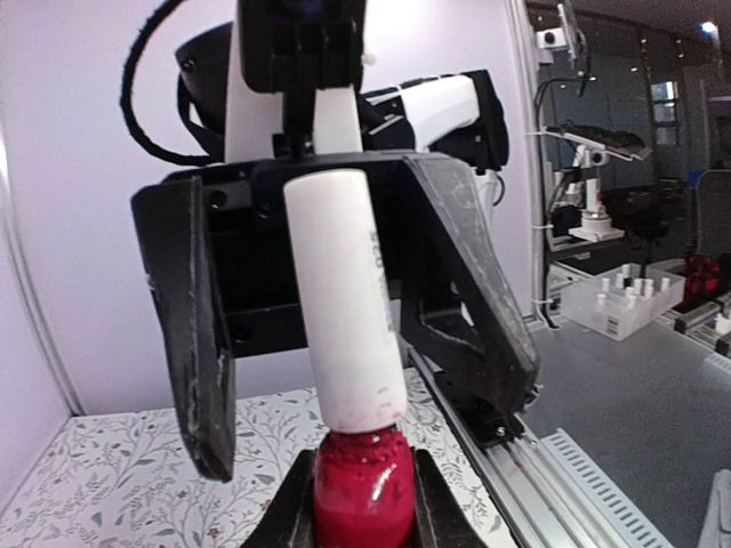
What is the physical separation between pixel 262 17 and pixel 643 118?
4.67m

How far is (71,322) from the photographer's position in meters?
0.62

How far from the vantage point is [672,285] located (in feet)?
2.17

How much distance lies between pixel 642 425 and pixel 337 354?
0.55m

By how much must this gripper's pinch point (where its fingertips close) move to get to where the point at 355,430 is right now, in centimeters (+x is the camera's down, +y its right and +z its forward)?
(-2.3, -0.1, -2.9)

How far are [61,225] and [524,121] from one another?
35.44 inches

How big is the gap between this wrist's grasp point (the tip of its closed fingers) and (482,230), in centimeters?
7.1

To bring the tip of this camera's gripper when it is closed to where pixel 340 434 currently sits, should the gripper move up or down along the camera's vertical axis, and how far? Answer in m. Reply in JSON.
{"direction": "up", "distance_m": 0.022}

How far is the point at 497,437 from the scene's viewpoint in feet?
1.49

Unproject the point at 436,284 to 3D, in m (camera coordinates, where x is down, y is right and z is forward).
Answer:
(0.005, 0.026, 0.131)

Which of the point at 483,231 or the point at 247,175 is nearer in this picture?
the point at 483,231

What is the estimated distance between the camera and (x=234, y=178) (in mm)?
125

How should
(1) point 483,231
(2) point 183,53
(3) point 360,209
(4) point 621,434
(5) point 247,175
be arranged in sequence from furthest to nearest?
(4) point 621,434 → (2) point 183,53 → (5) point 247,175 → (1) point 483,231 → (3) point 360,209

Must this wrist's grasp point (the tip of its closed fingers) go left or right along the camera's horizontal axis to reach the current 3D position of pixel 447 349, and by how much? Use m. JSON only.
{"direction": "right", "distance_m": 0.026}

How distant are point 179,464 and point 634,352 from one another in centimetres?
77.5

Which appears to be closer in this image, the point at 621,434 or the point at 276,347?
the point at 276,347

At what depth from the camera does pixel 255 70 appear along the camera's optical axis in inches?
3.76

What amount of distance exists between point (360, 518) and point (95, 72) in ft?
2.54

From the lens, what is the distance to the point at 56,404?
605 mm

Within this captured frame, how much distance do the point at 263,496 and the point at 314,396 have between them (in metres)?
0.23

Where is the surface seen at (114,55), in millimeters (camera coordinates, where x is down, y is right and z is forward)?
(-379, -438, 523)

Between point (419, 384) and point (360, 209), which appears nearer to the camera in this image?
point (360, 209)

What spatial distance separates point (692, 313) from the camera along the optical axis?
1.950ft

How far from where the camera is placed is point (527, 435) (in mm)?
454

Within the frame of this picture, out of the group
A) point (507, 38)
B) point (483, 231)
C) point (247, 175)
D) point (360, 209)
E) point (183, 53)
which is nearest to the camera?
point (360, 209)

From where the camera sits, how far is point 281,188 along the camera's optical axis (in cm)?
11.5

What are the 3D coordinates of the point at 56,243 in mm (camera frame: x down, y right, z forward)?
(-48, -579, 582)
